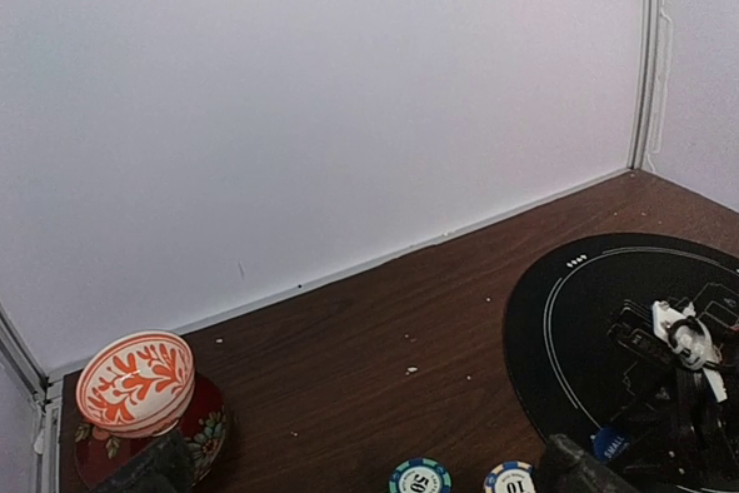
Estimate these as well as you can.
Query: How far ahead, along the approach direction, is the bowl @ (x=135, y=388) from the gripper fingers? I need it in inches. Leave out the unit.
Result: 7.7
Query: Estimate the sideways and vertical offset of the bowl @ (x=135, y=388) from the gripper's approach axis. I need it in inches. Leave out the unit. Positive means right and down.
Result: -8.5, 7.0
